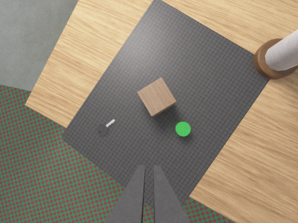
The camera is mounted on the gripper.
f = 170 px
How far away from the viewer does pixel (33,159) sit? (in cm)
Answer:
approximately 117.9 centimeters
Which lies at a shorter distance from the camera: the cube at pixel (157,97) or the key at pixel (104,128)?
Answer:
the cube
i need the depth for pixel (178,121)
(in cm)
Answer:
approximately 40.3 centimeters
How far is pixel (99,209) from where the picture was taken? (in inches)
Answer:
approximately 43.8 inches
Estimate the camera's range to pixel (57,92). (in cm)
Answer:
approximately 43.9 centimeters
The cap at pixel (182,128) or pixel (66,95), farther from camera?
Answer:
pixel (66,95)
